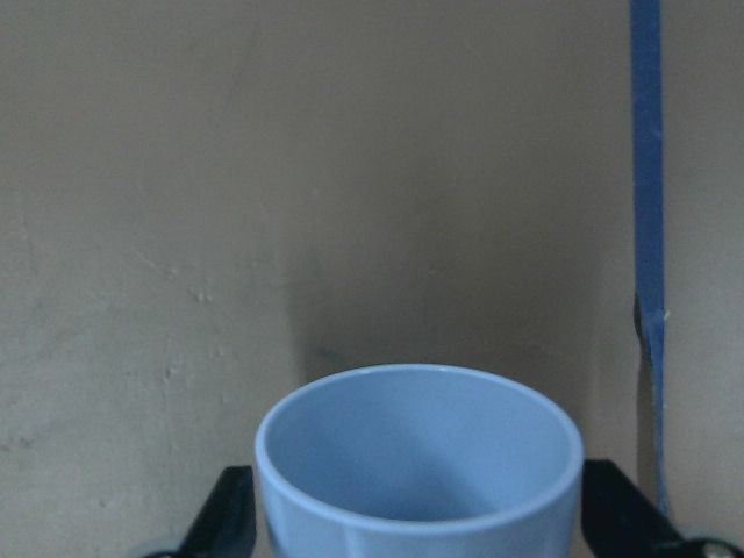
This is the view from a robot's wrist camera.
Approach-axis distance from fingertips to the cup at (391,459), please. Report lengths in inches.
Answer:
The gripper's remaining advance to be level with the cup at (391,459) is 0.3 inches.
